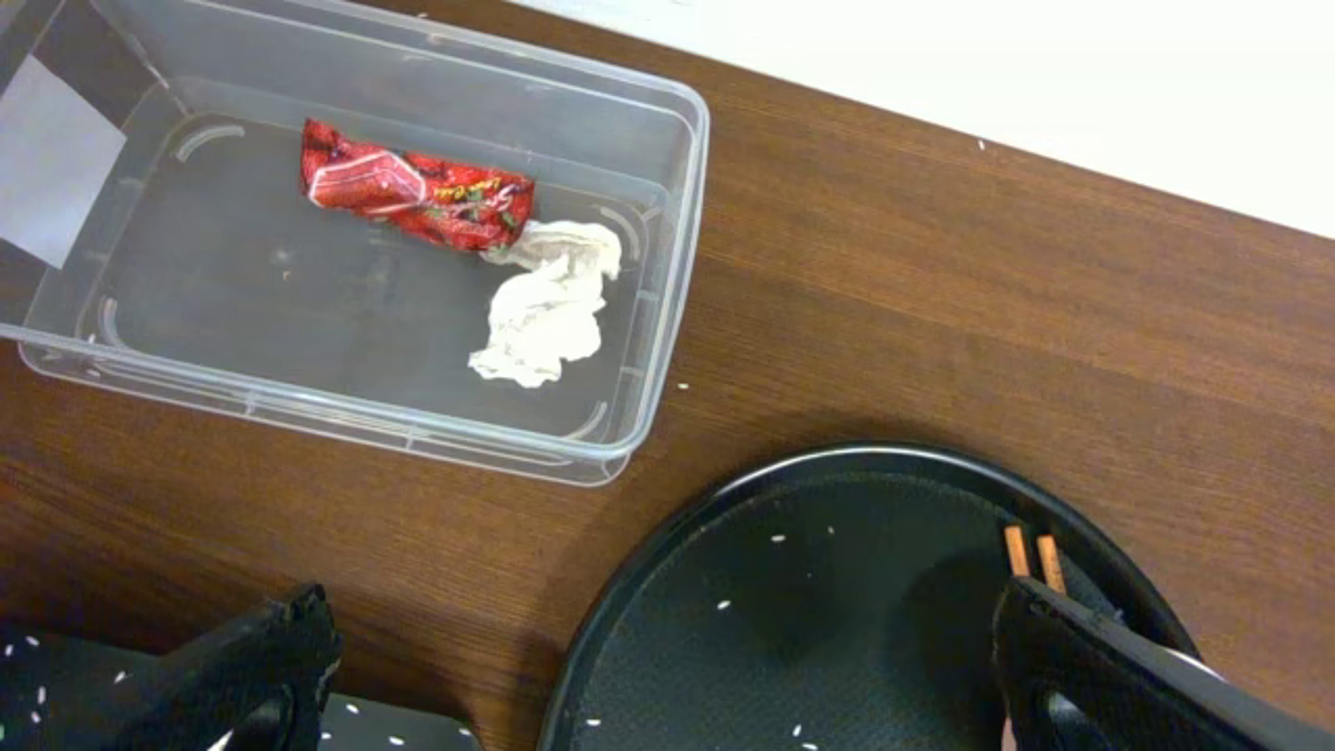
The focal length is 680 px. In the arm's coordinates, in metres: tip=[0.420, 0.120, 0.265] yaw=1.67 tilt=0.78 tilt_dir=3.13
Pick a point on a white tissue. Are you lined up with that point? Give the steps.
White tissue: at (568, 251)
Spot straight below the gripper: (613, 603)
Gap right in the picture: about -0.031 m
Gap up in the picture: about 0.184 m
Picture right, in the arm's axes = (cos(yaw), sin(yaw)) = (cos(1.67), sin(1.67)) = (-0.099, 0.995)
Picture up, in the arm's axes = (-sin(yaw), cos(yaw)) = (-0.995, -0.099)
Move = gap right * picture right + gap up * picture up = -0.031 * (-0.099, 0.995) + 0.184 * (-0.995, -0.099) = (-0.180, -0.049) m
Target = tip + move = (0.420, 0.120) + (-0.180, -0.049) = (0.240, 0.071) m
Length of the move = sqrt((-0.180)^2 + (-0.049)^2) = 0.187 m
Lined up (within 0.02 m)? 0.187 >= 0.02, so no
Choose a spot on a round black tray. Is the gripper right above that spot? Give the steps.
Round black tray: at (785, 633)
Spot straight below the gripper: (613, 603)
Gap right in the picture: about 0.092 m
Gap up in the picture: about -0.014 m
Picture right, in the arm's axes = (cos(yaw), sin(yaw)) = (cos(1.67), sin(1.67)) = (-0.099, 0.995)
Picture up, in the arm's axes = (-sin(yaw), cos(yaw)) = (-0.995, -0.099)
Move = gap right * picture right + gap up * picture up = 0.092 * (-0.099, 0.995) + (-0.014) * (-0.995, -0.099) = (0.005, 0.093) m
Target = tip + move = (0.420, 0.120) + (0.005, 0.093) = (0.425, 0.213) m
Length of the move = sqrt(0.005^2 + 0.093^2) = 0.093 m
Lined up (within 0.02 m)? 0.093 >= 0.02, so no
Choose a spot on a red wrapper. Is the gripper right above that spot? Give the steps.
Red wrapper: at (462, 205)
Spot straight below the gripper: (613, 603)
Gap right in the picture: about -0.092 m
Gap up in the picture: about 0.212 m
Picture right, in the arm's axes = (cos(yaw), sin(yaw)) = (cos(1.67), sin(1.67)) = (-0.099, 0.995)
Picture up, in the arm's axes = (-sin(yaw), cos(yaw)) = (-0.995, -0.099)
Move = gap right * picture right + gap up * picture up = -0.092 * (-0.099, 0.995) + 0.212 * (-0.995, -0.099) = (-0.202, -0.113) m
Target = tip + move = (0.420, 0.120) + (-0.202, -0.113) = (0.218, 0.007) m
Length of the move = sqrt((-0.202)^2 + (-0.113)^2) = 0.231 m
Lined up (within 0.02 m)? 0.231 >= 0.02, so no
